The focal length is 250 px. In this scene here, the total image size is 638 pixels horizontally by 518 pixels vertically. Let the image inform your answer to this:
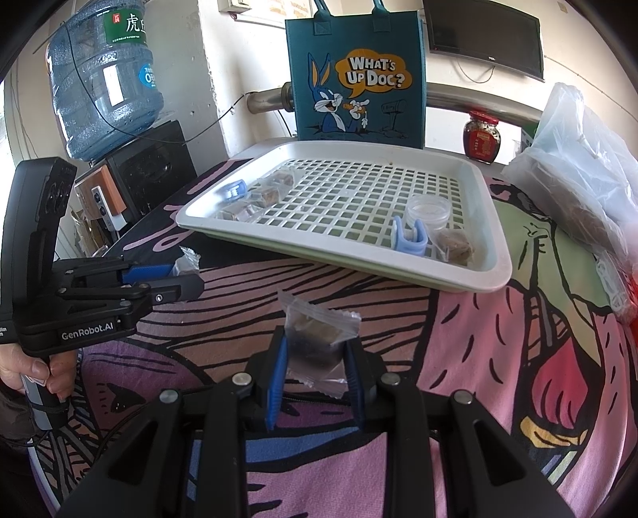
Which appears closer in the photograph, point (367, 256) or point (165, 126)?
point (367, 256)

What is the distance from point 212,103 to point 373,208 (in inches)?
18.22

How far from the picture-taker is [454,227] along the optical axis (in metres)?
0.20

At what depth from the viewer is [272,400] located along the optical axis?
73mm

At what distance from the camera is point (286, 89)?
0.45m

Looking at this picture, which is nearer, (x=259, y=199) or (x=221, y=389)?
(x=221, y=389)

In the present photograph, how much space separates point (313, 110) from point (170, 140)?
32.1cm

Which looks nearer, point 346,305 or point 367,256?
point 367,256

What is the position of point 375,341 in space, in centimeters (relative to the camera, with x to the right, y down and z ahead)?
(3.7, 4.6, 14.6)

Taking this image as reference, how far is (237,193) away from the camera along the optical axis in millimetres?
276

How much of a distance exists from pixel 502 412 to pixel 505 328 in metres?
0.06

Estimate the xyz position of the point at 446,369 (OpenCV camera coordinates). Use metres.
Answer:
(0.079, 0.060, 0.123)

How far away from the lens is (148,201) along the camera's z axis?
15.85 inches

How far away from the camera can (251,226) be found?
186 millimetres

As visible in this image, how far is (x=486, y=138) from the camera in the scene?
33.2cm

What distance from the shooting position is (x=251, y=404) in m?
0.07

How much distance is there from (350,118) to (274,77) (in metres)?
0.38
